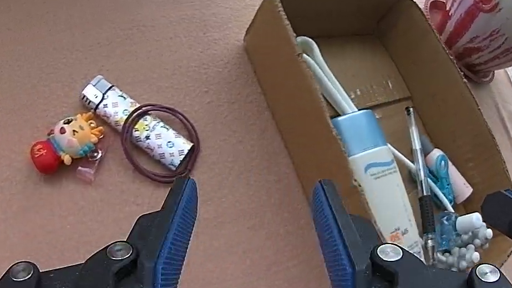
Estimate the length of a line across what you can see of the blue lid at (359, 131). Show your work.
Real span ≈ 2.8 cm
Endpoints: (353, 112), (365, 151)
Span in the image = √((365 - 353)² + (151 - 112)²) = 41 px
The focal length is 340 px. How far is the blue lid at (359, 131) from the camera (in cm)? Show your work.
Distance from the camera = focal length × real span / span in the image = 340 × 2.8 / 41 = 23.2 cm
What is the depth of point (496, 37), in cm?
32.8
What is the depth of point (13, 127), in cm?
18.3
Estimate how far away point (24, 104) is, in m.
0.193
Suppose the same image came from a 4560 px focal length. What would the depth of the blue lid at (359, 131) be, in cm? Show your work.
Distance from the camera = focal length × real span / span in the image = 4560 × 2.8 / 41 = 311.4 cm
